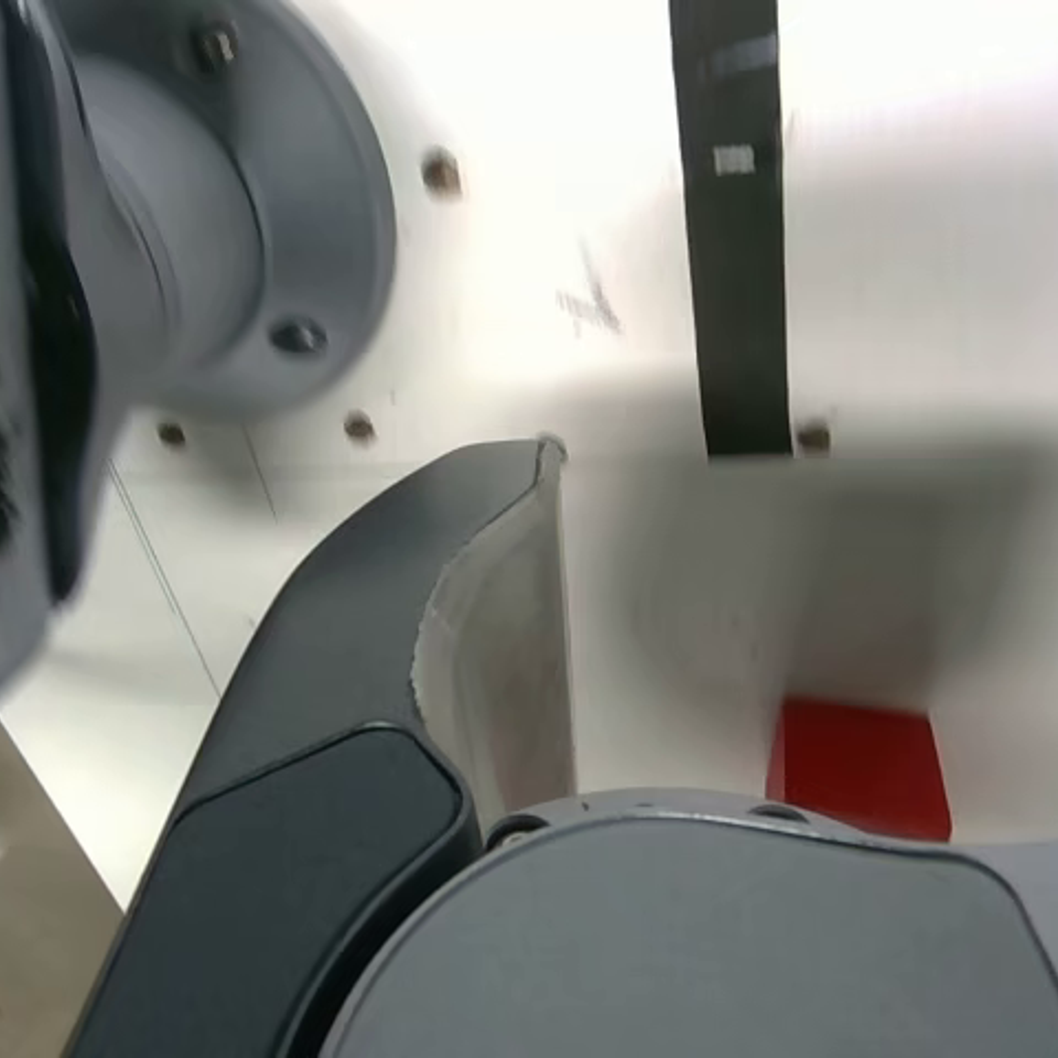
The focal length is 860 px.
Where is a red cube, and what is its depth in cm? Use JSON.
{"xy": [862, 763], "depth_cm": 22.5}
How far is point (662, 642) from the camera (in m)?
0.244
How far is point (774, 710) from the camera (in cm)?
24.9
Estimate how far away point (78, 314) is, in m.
0.133
